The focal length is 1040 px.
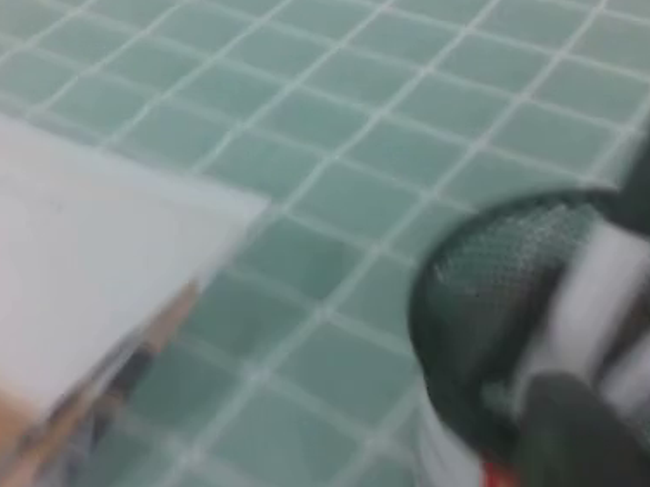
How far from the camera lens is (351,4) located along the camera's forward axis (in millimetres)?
572

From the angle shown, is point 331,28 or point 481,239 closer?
point 481,239

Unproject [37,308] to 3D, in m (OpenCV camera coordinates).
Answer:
(-0.107, 0.024, 0.381)

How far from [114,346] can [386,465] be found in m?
0.102

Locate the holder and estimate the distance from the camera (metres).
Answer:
[505,344], 0.268 metres

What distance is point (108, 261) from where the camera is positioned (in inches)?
15.72

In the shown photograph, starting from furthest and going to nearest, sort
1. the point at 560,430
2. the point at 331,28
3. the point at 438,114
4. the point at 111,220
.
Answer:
1. the point at 331,28
2. the point at 438,114
3. the point at 111,220
4. the point at 560,430

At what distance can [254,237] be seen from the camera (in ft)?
1.427

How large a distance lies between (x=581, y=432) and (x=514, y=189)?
35.9cm

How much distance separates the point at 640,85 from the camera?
1.654 ft

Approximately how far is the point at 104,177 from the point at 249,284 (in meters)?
0.086

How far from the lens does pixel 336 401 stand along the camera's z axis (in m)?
0.368

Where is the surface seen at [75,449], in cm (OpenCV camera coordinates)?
(-8.6, 7.1, 35.3)

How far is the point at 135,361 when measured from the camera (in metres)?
0.374

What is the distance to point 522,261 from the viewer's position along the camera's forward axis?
0.287 metres

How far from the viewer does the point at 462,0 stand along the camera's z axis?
0.571 metres

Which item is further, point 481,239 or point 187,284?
point 187,284

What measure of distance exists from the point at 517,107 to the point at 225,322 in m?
0.184
